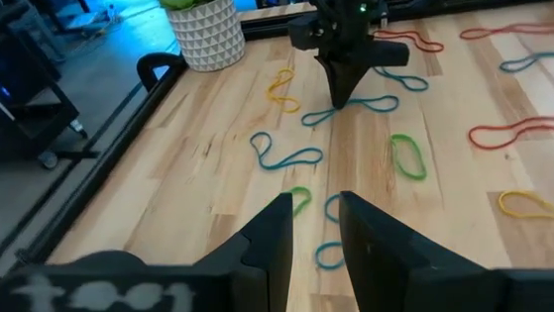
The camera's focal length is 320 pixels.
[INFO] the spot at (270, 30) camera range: 71.1 centimetres
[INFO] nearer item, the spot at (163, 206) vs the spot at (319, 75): the spot at (163, 206)
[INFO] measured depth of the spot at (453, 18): 60.4 centimetres
